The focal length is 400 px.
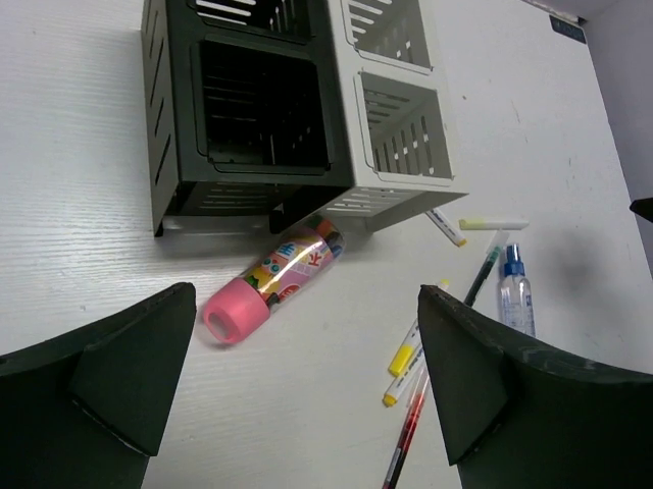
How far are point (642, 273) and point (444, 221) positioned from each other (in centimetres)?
45.0

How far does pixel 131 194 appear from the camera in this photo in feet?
1.040

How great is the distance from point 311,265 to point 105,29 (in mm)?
265

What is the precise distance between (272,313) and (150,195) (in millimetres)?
138

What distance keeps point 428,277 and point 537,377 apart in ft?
1.264

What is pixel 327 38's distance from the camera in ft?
0.893

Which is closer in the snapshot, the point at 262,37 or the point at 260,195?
the point at 262,37

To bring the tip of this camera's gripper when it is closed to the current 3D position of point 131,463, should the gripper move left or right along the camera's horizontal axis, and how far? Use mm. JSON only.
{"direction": "left", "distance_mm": 43}

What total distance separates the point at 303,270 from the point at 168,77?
0.559 ft

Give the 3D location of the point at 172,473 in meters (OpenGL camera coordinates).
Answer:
(-0.106, -0.164, -0.289)

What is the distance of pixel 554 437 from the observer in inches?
2.45

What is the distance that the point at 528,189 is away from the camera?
564 millimetres

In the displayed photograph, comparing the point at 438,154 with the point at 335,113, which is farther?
the point at 438,154

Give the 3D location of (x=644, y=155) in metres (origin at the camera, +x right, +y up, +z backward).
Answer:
(0.593, 0.170, -0.721)

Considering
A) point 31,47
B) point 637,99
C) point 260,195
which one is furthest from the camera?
point 637,99

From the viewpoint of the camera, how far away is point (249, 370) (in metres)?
0.331

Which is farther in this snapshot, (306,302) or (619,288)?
(619,288)

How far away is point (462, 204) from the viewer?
494mm

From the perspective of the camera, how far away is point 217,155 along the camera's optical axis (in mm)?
332

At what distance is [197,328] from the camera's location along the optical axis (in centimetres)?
31.9

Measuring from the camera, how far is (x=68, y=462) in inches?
3.09

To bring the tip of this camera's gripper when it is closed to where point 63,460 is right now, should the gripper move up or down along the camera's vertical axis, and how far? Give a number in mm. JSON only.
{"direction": "down", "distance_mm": 25}

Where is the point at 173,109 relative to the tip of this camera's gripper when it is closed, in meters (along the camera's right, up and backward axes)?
(-0.073, 0.092, -0.065)

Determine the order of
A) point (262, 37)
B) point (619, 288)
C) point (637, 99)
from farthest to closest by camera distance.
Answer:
point (637, 99)
point (619, 288)
point (262, 37)

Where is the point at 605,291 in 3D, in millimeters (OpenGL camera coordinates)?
(437, -66, -604)

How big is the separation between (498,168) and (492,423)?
0.525 m

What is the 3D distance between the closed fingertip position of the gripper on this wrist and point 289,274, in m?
0.173
